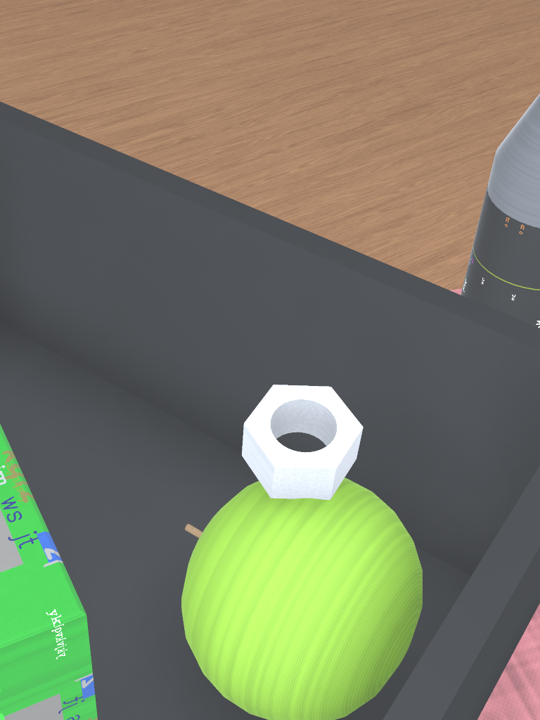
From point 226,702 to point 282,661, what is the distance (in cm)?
6.3

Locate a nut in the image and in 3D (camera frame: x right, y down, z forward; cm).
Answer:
[308,418], at (1.2, 1.9, 31.8)

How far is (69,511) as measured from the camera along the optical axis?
398 mm

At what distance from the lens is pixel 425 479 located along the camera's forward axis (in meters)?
0.371

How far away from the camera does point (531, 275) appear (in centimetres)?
42.1

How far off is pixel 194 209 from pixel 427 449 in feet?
0.403

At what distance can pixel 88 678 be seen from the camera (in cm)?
17.5

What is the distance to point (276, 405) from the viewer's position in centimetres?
30.9

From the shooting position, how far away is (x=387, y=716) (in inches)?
8.43

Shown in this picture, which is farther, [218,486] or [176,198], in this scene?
[218,486]

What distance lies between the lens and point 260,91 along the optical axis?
2.148 metres

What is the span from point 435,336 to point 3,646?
206 mm

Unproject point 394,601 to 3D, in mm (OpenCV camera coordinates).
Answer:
(37, 73, 298)

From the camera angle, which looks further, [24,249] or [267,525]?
[24,249]

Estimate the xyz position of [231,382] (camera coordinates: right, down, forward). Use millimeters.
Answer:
(-16, 9, 405)

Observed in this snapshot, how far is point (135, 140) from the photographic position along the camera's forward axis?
1.959 metres

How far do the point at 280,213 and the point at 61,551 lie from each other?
145.8cm

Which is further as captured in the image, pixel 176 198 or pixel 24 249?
pixel 24 249
